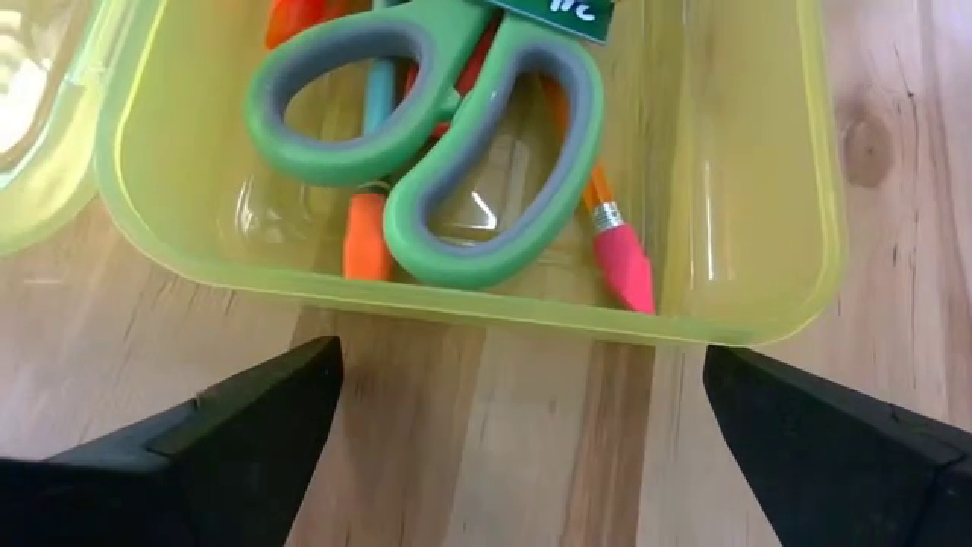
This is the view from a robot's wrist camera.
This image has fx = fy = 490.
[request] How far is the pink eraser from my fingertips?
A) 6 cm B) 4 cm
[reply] B) 4 cm
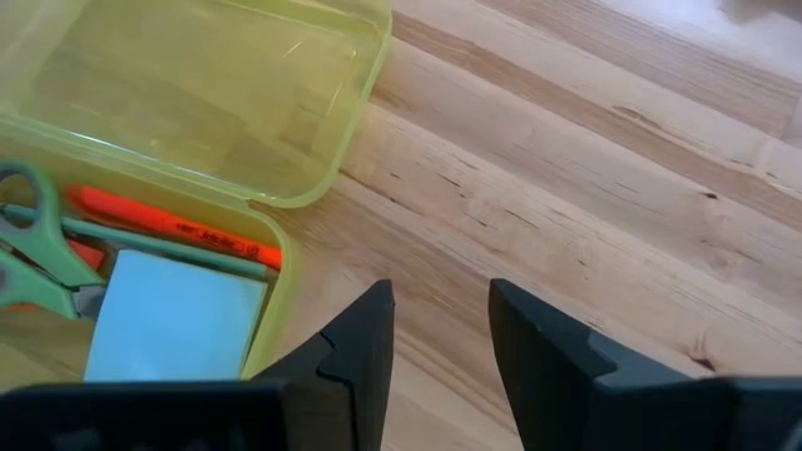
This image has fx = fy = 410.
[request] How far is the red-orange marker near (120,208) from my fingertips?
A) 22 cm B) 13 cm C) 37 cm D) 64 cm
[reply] A) 22 cm
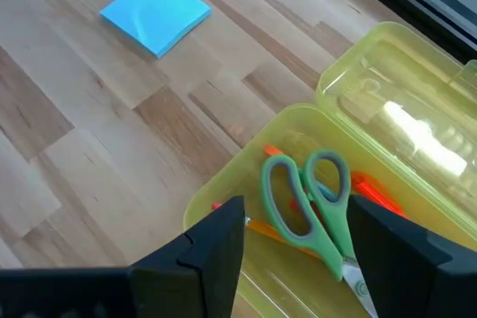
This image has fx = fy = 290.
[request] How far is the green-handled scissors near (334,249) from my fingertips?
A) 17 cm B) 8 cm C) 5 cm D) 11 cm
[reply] D) 11 cm
